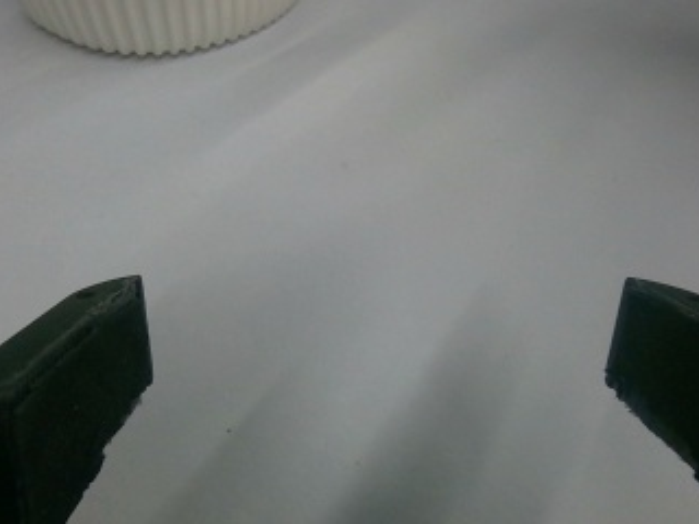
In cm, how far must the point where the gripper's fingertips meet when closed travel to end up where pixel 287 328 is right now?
4.4

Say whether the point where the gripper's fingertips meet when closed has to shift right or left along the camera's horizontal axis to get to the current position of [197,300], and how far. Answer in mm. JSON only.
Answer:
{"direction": "left", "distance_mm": 54}

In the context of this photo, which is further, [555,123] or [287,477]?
[555,123]

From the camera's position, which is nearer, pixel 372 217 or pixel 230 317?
pixel 230 317

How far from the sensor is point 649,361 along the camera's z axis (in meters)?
0.081

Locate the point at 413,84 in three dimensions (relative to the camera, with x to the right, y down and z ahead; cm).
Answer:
(3.1, -8.6, 22.9)

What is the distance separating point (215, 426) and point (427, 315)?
0.074 m

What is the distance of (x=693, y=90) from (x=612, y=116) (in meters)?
0.065

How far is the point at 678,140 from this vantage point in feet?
0.760

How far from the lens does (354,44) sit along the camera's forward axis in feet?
0.794

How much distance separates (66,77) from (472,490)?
0.726 feet

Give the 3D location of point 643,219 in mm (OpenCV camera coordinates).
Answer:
(121, -18, 197)

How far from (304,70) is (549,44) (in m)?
0.145

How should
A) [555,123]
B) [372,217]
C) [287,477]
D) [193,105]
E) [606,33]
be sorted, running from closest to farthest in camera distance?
[287,477] < [372,217] < [193,105] < [555,123] < [606,33]

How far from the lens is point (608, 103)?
0.243 meters

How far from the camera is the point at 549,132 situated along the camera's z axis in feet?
0.728

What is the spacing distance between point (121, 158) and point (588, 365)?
0.181m

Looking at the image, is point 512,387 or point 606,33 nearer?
point 512,387

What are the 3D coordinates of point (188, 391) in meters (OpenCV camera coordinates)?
(-0.045, 0.036, 0.131)

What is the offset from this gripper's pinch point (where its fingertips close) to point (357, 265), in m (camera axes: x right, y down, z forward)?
(-0.004, -0.006, 0.050)

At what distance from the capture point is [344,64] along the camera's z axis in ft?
0.757

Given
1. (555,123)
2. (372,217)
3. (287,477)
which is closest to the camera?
(287,477)

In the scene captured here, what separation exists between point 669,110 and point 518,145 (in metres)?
0.098

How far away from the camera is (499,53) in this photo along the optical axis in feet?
0.841

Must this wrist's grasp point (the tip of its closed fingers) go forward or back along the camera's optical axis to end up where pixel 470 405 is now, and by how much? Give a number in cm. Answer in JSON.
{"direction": "forward", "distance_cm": 2.7}

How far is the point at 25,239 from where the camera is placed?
15.2 centimetres

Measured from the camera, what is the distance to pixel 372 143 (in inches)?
7.90
